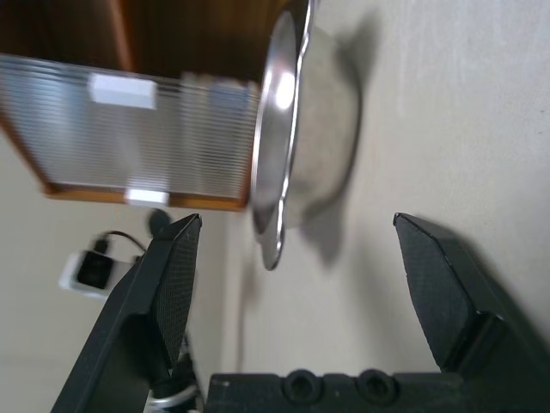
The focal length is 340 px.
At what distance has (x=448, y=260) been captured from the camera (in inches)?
3.00

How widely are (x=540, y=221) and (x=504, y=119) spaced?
2.8cm

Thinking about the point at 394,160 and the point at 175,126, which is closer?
the point at 394,160

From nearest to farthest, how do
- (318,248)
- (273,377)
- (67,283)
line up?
(273,377)
(318,248)
(67,283)

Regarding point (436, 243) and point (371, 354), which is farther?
point (371, 354)

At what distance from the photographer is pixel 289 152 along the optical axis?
5.59 inches

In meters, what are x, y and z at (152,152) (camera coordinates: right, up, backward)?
(-0.141, 0.064, -0.406)

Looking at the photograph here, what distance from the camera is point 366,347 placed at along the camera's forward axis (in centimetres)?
15.3

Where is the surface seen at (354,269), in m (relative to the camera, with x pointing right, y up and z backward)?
(0.041, -0.031, -0.165)

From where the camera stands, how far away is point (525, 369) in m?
0.060

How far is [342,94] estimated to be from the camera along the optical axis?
155 mm

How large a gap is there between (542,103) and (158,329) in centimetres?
9.9

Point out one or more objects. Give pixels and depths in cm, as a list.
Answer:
- bowl (302,130): 14.2 cm
- ribbed doors (130,137): 38.0 cm

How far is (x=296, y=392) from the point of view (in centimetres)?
6.4

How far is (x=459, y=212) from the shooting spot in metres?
0.101

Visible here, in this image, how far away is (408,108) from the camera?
12.5 cm

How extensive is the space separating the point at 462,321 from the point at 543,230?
0.032 meters
